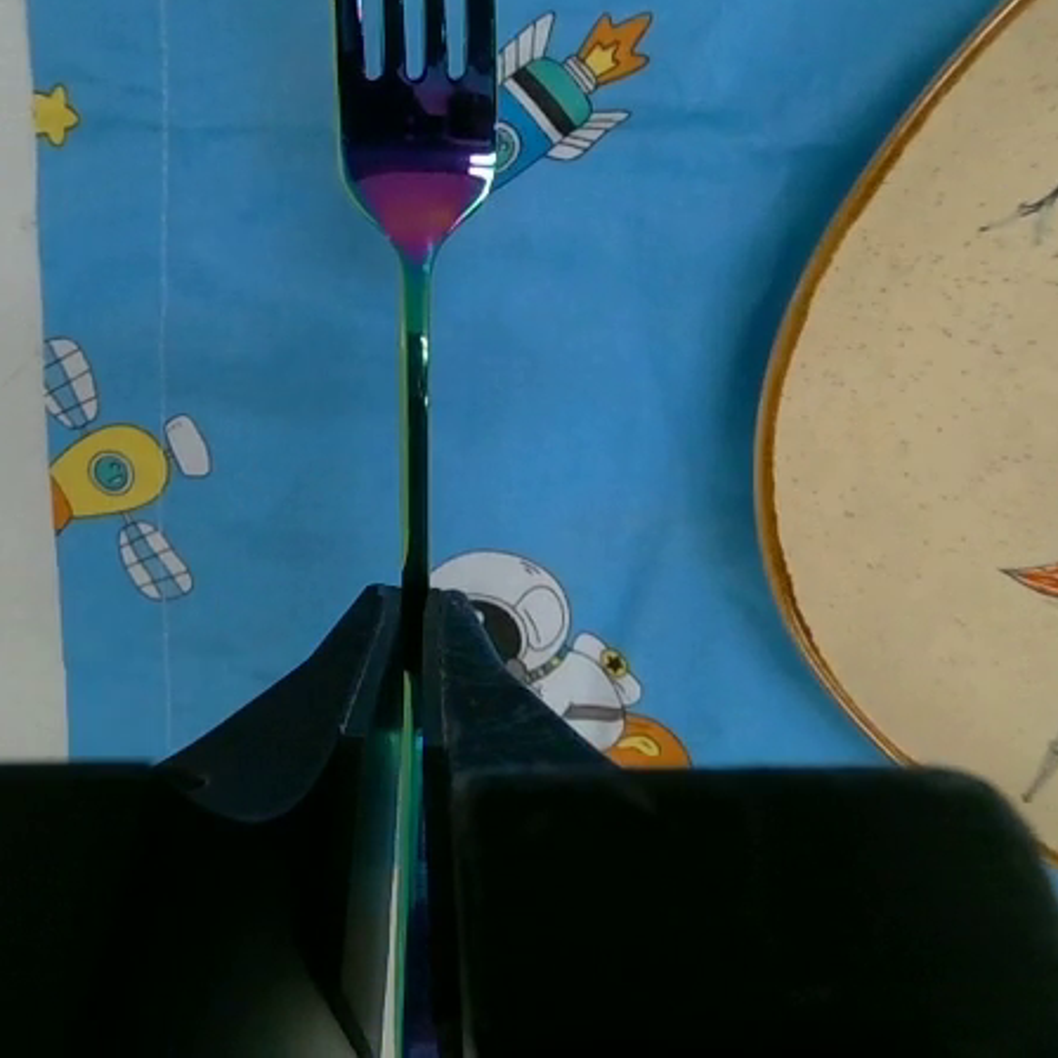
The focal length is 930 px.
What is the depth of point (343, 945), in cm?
7.1
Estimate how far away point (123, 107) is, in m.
0.20
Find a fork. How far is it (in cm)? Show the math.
Location: (412, 126)
Edge pixels: (414, 69), (414, 669)
Size in pixels = 669 - 69 = 600 px
True size ~ 8.7 cm
Depth = focal length * true size / size in pixels = 930 * 8.7 / 600 = 13.5 cm
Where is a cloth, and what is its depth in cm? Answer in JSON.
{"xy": [617, 289], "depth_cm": 19.4}
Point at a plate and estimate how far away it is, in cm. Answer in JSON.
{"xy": [978, 445], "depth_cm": 18.3}
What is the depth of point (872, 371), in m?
0.18
